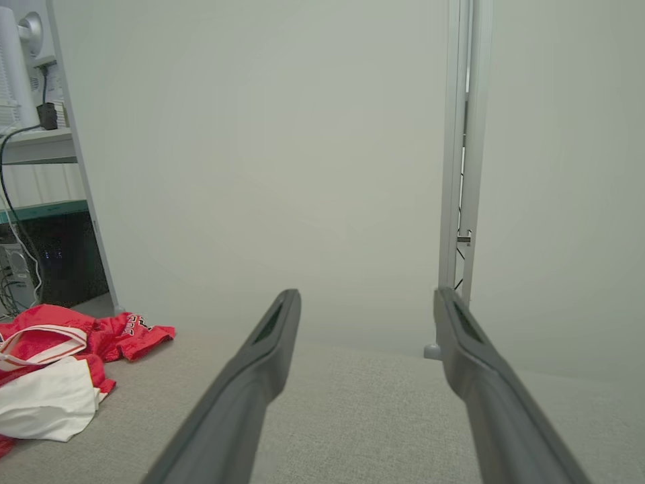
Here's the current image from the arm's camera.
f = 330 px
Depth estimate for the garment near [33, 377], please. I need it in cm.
~35.0 cm
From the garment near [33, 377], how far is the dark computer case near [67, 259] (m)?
~1.682 m
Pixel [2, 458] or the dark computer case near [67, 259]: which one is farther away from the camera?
the dark computer case near [67, 259]
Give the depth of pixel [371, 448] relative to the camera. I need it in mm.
~276 mm
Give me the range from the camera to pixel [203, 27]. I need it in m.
~0.757 m
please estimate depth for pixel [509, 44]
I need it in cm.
~54.3 cm
